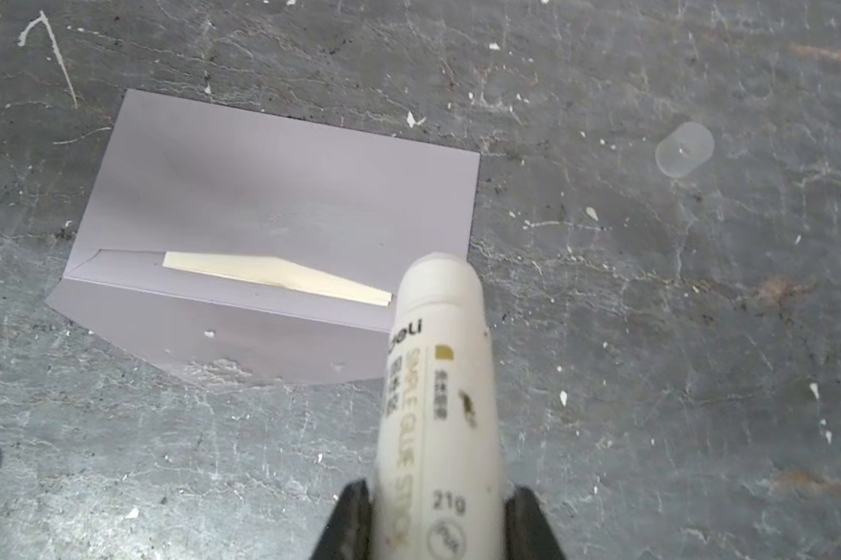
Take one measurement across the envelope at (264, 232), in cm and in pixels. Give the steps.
Real size ~ 14.9 cm
Opposite edges: (236, 387), (285, 118)
Size in pixels = sqrt((285 - 236)**2 + (387 - 118)**2) = 273 px
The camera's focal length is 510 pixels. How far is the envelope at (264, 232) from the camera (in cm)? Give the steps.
Distance = focal length * real size / size in pixels = 510 * 14.9 / 273 = 27.8 cm
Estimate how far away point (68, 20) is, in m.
0.32
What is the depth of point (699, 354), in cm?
29.9
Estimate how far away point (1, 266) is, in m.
0.28
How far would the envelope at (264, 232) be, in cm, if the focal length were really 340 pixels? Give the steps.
Distance = focal length * real size / size in pixels = 340 * 14.9 / 273 = 18.6 cm
